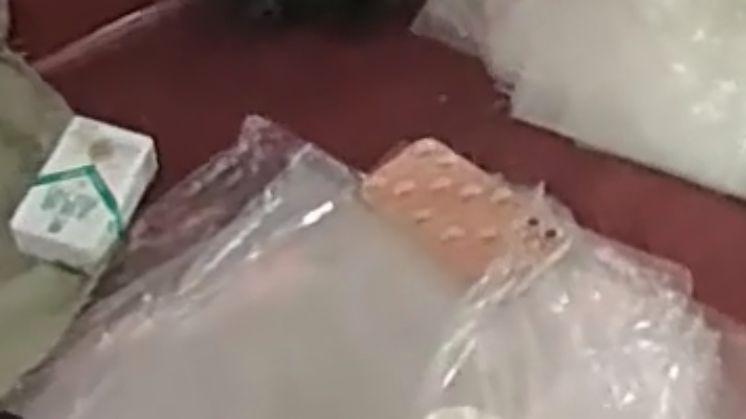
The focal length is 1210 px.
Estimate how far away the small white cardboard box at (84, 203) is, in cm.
91.2
